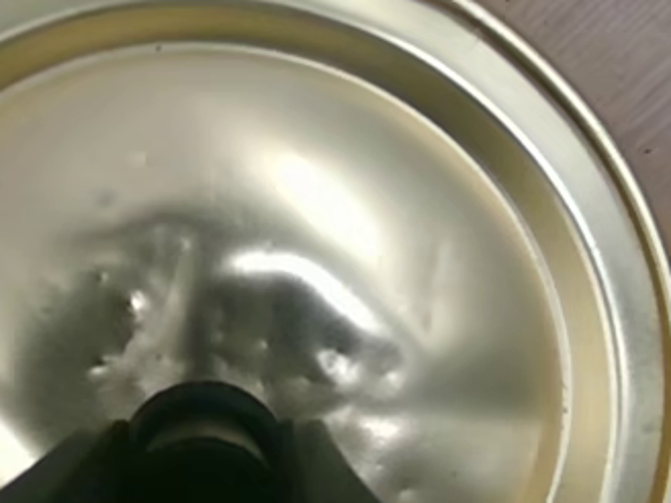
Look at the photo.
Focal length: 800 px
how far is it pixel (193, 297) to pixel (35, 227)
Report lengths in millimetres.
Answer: 29 mm.
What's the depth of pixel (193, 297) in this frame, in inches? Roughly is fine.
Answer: 5 in.
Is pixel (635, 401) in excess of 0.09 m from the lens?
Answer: Yes.
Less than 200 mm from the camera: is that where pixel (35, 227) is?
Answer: Yes.
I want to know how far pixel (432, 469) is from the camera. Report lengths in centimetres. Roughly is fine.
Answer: 14 cm.
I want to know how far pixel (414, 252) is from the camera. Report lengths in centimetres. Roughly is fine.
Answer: 14 cm.
